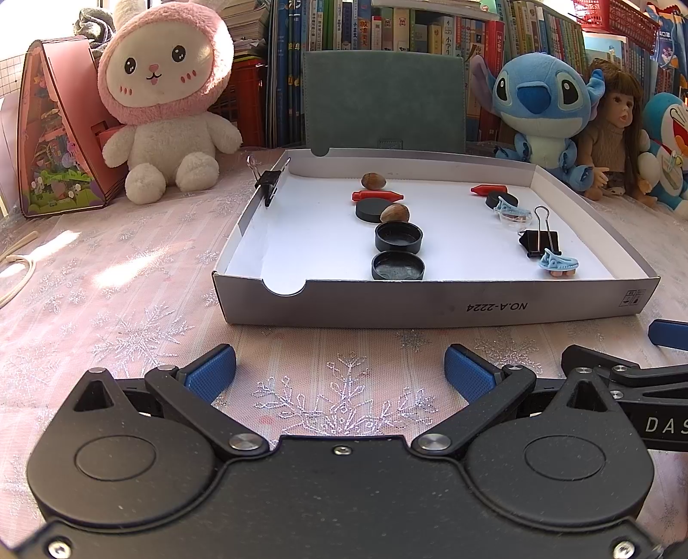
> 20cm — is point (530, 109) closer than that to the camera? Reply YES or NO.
NO
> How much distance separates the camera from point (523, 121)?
approx. 34.7cm
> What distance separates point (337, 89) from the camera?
approx. 35.6cm
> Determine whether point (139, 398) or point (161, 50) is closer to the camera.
point (139, 398)
